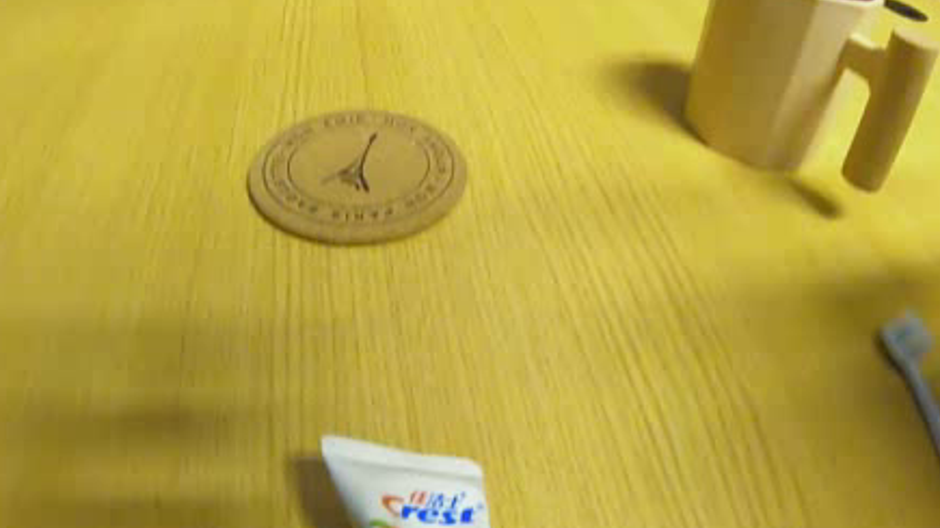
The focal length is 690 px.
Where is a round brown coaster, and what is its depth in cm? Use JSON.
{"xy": [361, 165], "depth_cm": 28.6}
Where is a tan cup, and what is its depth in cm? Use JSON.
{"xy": [785, 42], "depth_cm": 23.7}
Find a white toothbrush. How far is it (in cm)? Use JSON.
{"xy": [900, 338], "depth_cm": 21.7}
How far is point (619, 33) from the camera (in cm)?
38.0
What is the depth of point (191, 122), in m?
0.315
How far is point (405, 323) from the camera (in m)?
0.231
